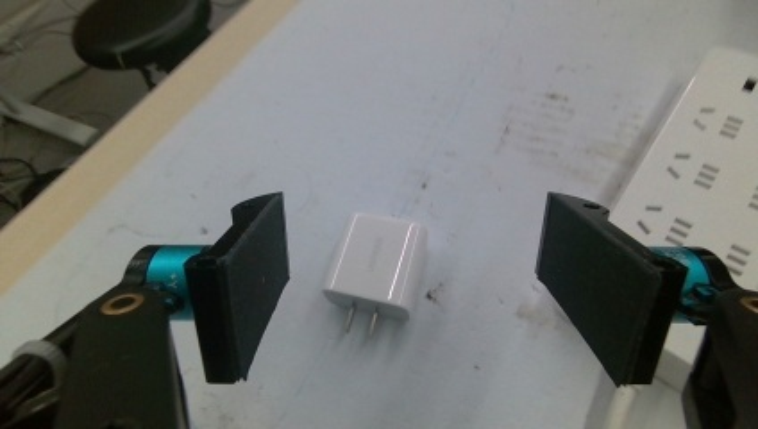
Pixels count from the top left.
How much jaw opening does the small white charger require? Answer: My estimate is 4.5 centimeters.
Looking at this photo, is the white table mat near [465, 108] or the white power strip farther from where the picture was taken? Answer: That would be the white table mat.
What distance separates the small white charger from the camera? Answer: Depth: 20.1 centimeters.
